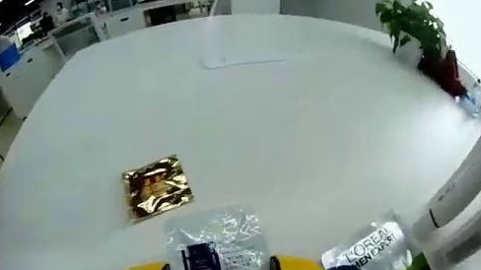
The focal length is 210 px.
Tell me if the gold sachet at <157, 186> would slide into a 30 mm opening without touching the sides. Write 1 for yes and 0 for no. 0
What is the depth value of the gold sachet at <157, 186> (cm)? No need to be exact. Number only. 20
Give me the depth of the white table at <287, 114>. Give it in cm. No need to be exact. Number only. 26
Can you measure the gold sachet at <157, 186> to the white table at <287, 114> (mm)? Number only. 188
